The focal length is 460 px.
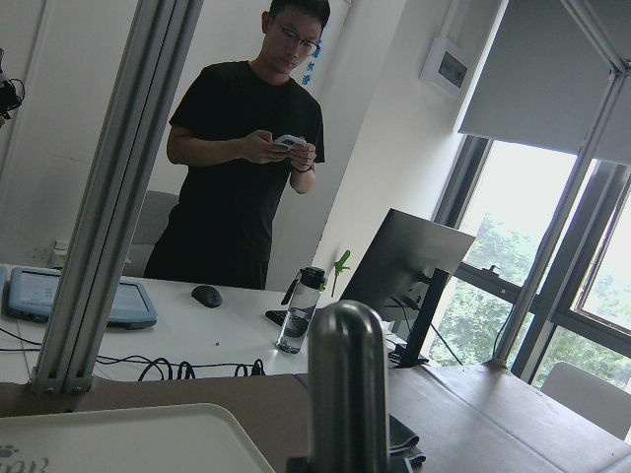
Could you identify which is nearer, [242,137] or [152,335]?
[152,335]

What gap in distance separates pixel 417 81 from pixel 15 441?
2513mm

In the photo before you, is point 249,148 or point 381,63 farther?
point 381,63

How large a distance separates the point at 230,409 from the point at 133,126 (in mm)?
419

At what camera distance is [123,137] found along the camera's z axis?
20.81 inches

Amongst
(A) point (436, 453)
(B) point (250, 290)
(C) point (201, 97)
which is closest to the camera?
(A) point (436, 453)

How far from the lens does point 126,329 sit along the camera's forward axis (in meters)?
1.026

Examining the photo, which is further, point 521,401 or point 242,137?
point 242,137

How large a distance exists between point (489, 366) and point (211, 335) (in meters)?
0.798

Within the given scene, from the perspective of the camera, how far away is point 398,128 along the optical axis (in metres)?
2.610

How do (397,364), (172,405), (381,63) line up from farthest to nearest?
(381,63) > (397,364) > (172,405)

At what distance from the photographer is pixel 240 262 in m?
1.599

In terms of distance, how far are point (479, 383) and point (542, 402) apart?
18.7 centimetres

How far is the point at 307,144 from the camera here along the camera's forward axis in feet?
4.385

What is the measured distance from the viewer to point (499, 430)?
0.938 m

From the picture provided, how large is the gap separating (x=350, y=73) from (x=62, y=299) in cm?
224.5

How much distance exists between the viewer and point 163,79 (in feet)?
1.756

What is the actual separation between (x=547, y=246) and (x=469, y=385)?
45.9 cm

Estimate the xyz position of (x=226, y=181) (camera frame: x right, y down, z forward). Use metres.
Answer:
(-0.295, -0.189, 1.506)

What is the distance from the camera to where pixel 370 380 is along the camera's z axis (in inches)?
4.33

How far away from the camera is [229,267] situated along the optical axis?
158.5 centimetres

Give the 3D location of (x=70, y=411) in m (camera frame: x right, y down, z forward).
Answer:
(-0.297, 0.208, 0.552)

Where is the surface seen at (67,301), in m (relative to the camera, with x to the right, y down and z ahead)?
(-0.300, 0.075, 0.553)
